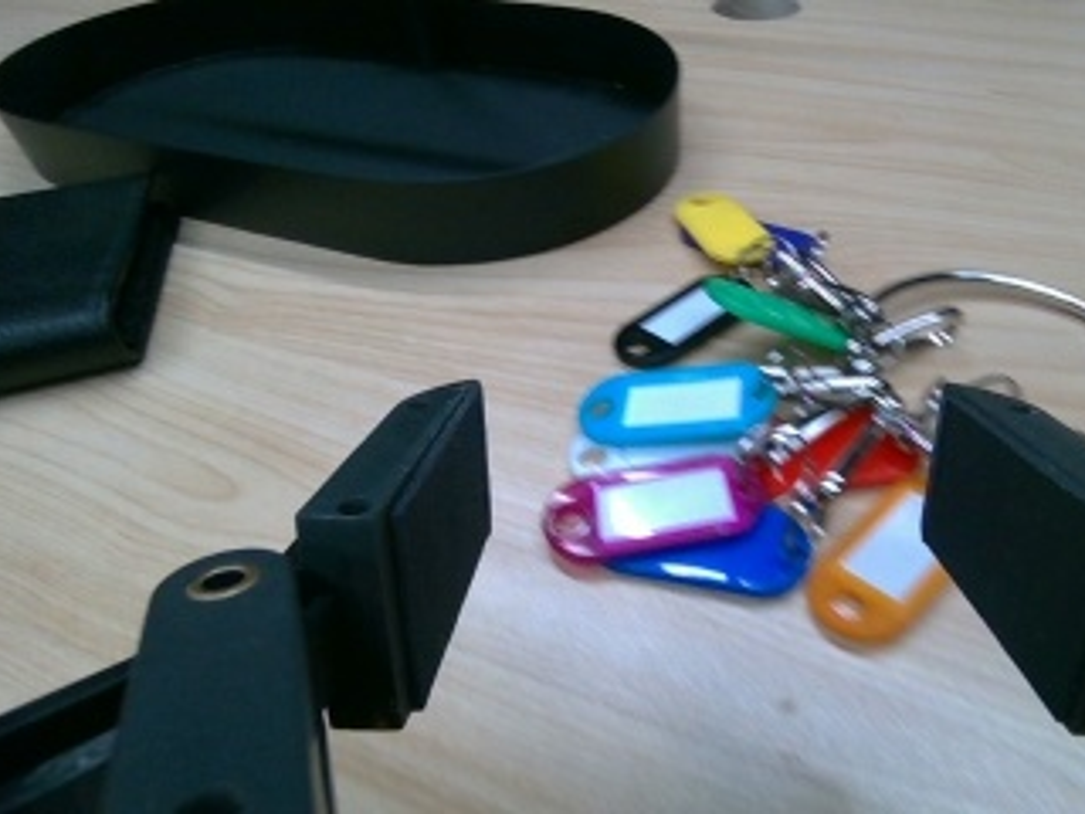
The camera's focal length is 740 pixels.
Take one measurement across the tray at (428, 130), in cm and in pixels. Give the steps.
True size: about 24.8 cm
Edges: (11, 132), (676, 132)
Size in the image = 676 - 11 = 665 px
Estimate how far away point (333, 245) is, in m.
0.247
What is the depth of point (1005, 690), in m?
0.135
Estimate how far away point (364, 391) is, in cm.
19.9
